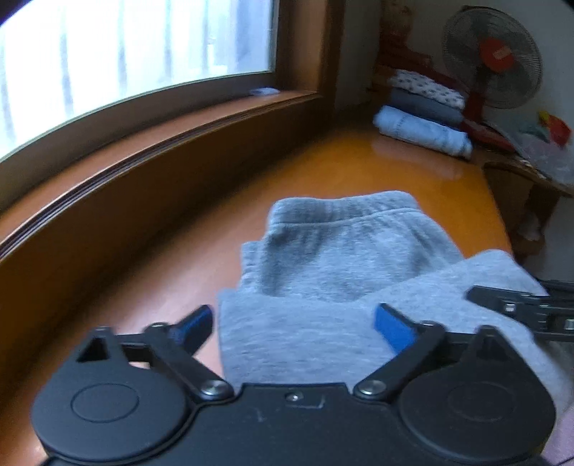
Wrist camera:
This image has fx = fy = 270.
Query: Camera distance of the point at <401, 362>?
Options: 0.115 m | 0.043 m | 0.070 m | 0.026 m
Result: 0.070 m
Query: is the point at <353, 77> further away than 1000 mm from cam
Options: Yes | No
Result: No
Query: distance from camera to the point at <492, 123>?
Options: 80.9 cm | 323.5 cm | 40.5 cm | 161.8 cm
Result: 80.9 cm
